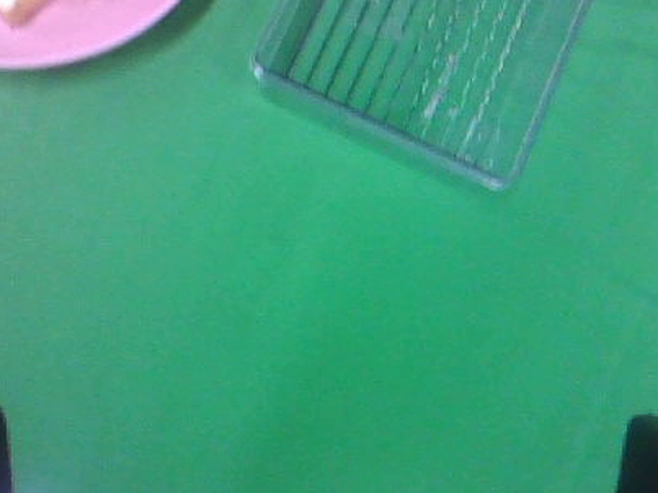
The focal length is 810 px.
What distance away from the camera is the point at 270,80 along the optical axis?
0.40 m

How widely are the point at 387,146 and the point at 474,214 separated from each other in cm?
5.6

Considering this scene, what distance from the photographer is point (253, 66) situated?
0.40m

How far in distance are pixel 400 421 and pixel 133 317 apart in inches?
5.38

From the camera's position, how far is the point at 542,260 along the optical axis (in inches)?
16.43

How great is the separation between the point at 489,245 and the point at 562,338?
0.196ft

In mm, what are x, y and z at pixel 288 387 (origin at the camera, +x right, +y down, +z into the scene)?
(-19, 67, 385)

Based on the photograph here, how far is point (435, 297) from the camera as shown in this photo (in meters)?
0.40

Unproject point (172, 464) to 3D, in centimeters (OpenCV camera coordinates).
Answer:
(-7.2, 10.0, 37.2)

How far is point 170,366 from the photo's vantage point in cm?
37.7

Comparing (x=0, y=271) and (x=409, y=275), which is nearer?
(x=0, y=271)

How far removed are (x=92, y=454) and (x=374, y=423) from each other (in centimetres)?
13.1

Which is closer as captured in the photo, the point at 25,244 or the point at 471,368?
the point at 25,244

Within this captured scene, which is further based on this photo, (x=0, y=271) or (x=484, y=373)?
(x=484, y=373)

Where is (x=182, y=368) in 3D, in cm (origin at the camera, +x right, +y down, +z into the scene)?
(-6.8, 5.7, 37.8)

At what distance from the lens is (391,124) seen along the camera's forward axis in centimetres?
41.0

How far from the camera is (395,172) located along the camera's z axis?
409 mm

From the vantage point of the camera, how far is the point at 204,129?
39.4 cm

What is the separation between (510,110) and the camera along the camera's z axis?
0.42 meters

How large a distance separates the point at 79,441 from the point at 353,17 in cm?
24.4

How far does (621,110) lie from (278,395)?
0.23 m
